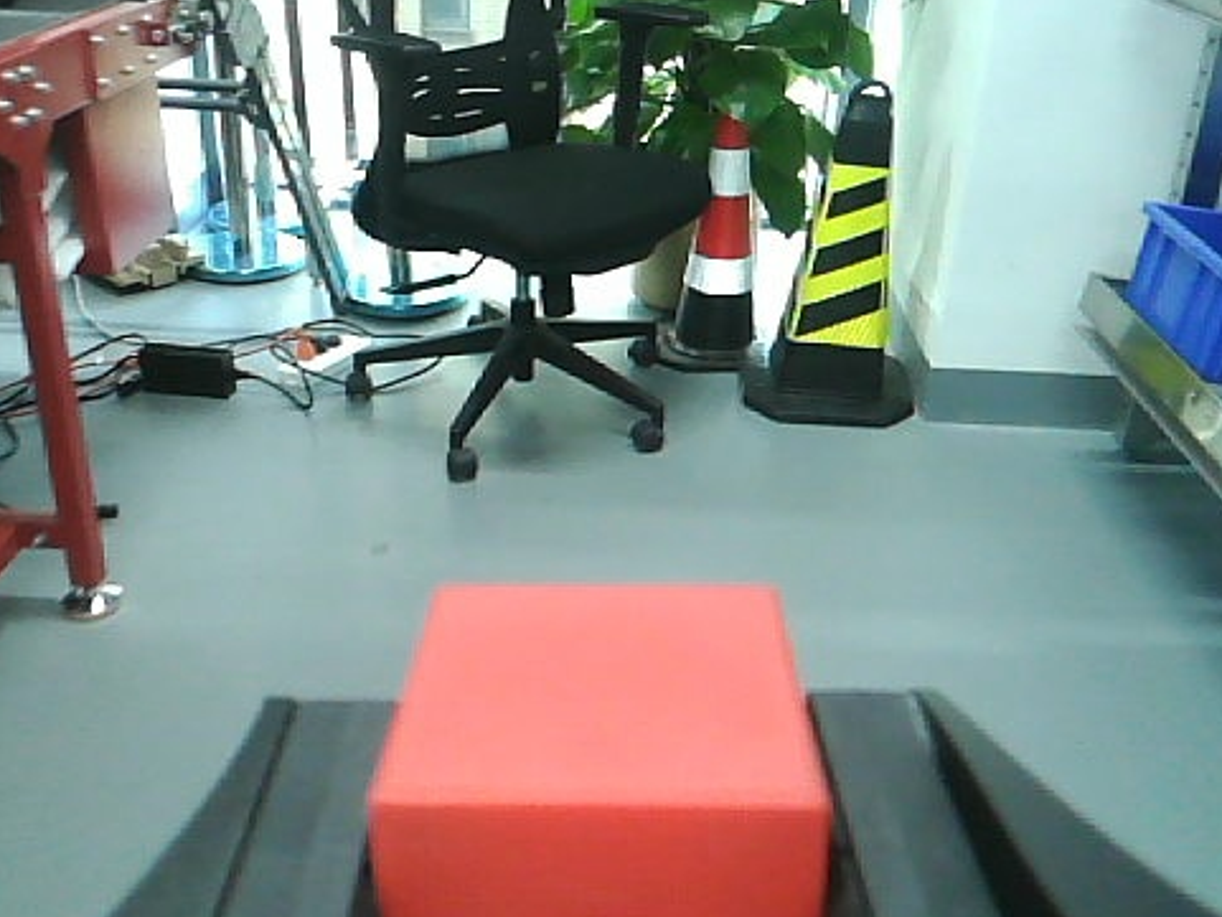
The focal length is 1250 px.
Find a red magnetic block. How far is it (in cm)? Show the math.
Location: (600, 801)
Edges: (372, 836), (826, 836)
Size in pixels = 826 - 372 = 454 px
Real size: about 3.0 cm
Distance = focal length * real size / size in pixels = 1250 * 3.0 / 454 = 8.3 cm
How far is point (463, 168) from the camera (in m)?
2.217
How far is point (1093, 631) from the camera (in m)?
1.803
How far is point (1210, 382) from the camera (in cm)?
171.2
